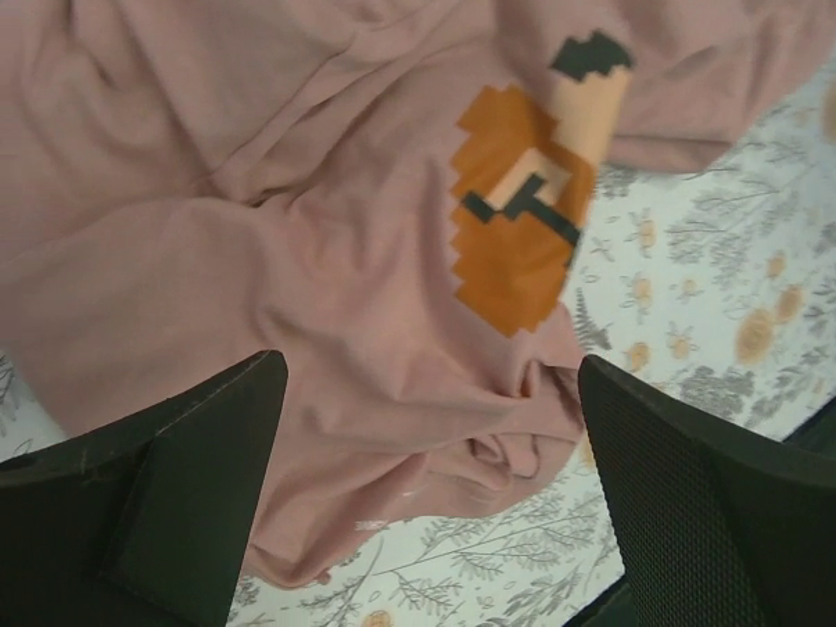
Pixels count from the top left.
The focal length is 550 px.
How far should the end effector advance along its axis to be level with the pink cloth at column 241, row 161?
Approximately 7.5 cm.
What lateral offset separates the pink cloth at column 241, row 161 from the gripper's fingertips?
It comes to 6.5 cm left.
